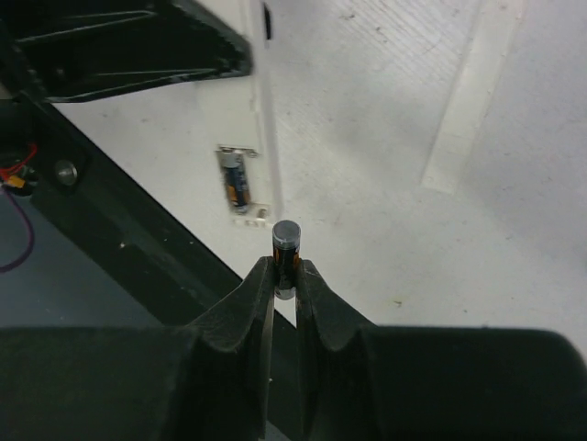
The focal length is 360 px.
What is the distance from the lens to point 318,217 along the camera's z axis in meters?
0.35

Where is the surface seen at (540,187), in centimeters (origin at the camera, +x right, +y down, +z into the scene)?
(20.0, -2.5, 28.7)

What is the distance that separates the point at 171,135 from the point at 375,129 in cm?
20.7

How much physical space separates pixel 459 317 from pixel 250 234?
221mm

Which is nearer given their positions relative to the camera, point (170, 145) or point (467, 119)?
point (467, 119)

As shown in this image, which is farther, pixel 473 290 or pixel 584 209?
pixel 473 290

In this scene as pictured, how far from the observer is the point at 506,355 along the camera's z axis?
1.26 inches

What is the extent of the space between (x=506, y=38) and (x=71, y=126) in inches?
17.18

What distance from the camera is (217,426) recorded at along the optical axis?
0.05 metres

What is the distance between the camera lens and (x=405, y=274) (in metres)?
0.34

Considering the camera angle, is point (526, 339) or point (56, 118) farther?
point (56, 118)

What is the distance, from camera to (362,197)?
1.096 ft

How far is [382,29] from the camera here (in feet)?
0.93

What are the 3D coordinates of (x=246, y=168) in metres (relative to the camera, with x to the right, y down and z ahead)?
(-0.023, -0.025, 0.181)

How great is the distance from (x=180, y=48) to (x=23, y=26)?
2.06 inches

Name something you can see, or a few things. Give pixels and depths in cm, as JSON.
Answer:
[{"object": "dark battery", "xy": [285, 246], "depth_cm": 13.3}]

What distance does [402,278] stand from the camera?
348mm

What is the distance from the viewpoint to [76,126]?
1.335 feet
